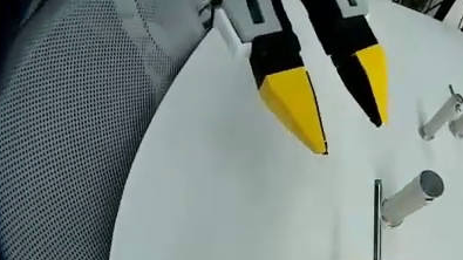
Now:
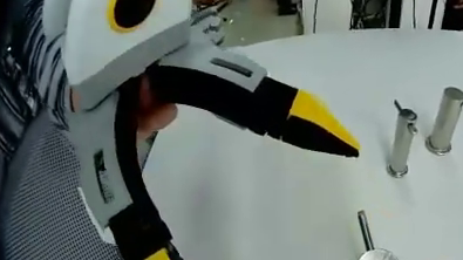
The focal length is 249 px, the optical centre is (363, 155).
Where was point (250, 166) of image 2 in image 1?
hidden
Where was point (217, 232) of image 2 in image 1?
[271, 129]
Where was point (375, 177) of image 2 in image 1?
[404, 134]
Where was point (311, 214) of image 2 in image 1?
[357, 142]
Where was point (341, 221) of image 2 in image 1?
[379, 155]
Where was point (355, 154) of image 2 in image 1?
moved
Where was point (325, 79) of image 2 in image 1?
[383, 41]
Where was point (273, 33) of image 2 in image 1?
out of view
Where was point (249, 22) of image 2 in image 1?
out of view
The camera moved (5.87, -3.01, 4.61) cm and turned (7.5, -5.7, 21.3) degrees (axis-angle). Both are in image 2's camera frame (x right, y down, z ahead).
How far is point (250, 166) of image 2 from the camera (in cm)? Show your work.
Same point in image 1: hidden, so can't triangulate
Depth ≈ 21.3 cm
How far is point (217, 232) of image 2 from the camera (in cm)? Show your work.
Same point in image 1: (271, 129)
Lens distortion: too large to triangulate
Depth ≈ 16.6 cm
